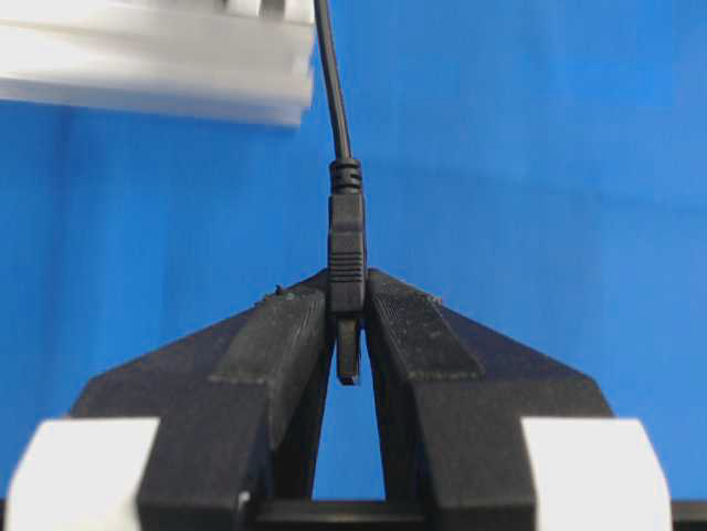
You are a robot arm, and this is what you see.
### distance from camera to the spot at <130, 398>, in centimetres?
It's roughly 7.5 centimetres from the lens.

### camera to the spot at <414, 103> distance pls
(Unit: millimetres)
It's 274 millimetres away.

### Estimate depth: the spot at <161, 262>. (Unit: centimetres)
Looks like 23.4 centimetres.

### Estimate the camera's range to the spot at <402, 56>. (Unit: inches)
About 10.8 inches from the camera.

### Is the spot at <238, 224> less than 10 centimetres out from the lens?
No

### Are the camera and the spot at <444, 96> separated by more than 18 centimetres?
Yes

